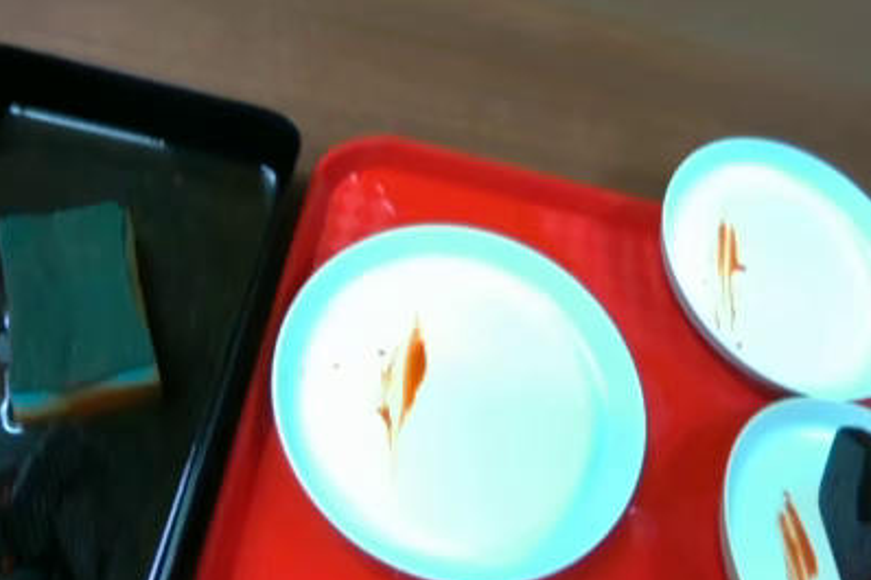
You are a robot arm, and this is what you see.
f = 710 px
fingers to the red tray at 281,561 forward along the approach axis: 13.0 centimeters.
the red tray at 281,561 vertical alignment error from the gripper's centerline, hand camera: Down: 18.6 centimeters.
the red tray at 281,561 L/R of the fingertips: Left.
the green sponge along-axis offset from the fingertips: 17.4 centimeters.
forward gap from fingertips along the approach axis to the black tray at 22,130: 30.0 centimeters.
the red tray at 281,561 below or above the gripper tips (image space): Below.
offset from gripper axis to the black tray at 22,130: Left: 24.7 centimeters, down: 5.7 centimeters.
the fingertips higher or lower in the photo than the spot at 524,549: Higher.
